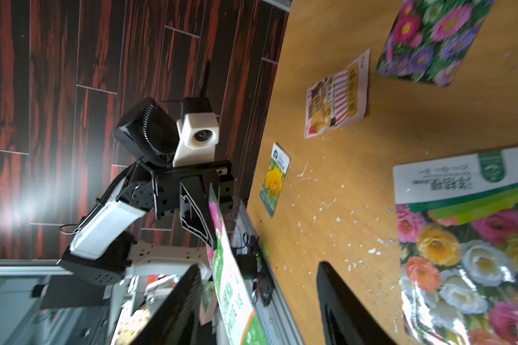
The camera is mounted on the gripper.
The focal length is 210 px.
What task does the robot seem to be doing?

Handling seed packets

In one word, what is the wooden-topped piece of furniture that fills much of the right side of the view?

Table

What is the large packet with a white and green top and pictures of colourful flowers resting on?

It is resting on the wooden table.

Is the cartoon-shop packet at (337, 97) on the left or right of the gripper as seen in the photo?

For the cartoon-shop packet at (337, 97), it's right.

how much further does the gripper need to advance to be level with the cartoon-shop packet at (337, 97)

Something like 343 mm.

